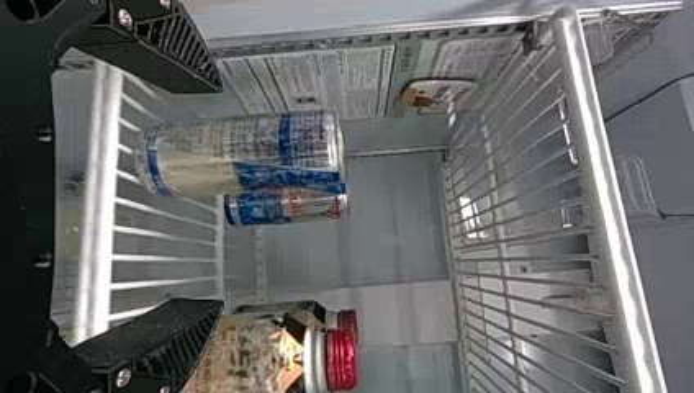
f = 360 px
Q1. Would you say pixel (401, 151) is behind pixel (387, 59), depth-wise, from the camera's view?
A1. Yes.

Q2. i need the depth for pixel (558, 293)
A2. 49.6 centimetres from the camera.

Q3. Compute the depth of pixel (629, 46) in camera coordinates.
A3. 28.1 centimetres, roughly.

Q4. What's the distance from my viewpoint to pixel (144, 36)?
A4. It's 11.6 centimetres away.

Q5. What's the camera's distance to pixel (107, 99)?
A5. It's 20.8 centimetres away.

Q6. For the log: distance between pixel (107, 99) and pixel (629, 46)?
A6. Roughly 37.8 centimetres in a straight line.

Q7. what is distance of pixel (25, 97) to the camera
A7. It's roughly 7.1 centimetres from the lens.

